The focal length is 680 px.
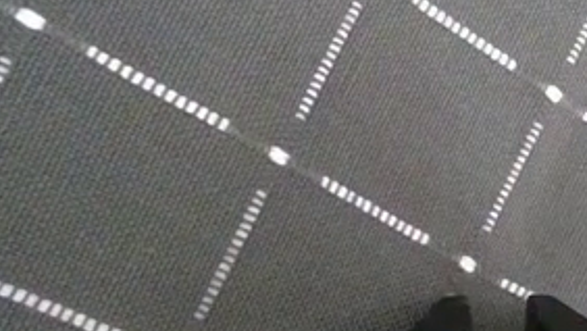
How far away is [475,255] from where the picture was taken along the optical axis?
0.108 m

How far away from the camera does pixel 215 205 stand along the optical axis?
101 mm

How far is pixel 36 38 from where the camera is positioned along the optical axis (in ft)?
0.322

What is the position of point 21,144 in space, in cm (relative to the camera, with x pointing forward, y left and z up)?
(9.7, 3.5, 0.2)

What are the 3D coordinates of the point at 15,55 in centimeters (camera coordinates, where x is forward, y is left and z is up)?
(9.8, 3.6, 1.4)

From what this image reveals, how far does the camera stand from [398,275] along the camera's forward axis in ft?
0.345

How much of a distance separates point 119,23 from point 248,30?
0.058 ft

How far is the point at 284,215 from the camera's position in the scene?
0.102 metres

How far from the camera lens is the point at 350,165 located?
0.104m

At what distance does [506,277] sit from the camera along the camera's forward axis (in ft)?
0.356

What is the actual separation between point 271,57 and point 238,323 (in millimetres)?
40

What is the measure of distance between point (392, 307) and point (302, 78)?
1.51 inches

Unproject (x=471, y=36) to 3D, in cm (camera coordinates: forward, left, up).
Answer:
(10.8, -2.9, 2.1)

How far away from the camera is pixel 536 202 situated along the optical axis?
0.359 ft

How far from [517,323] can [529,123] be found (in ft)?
0.112

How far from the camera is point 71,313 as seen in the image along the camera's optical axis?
0.319 ft

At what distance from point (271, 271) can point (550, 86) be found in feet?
0.183
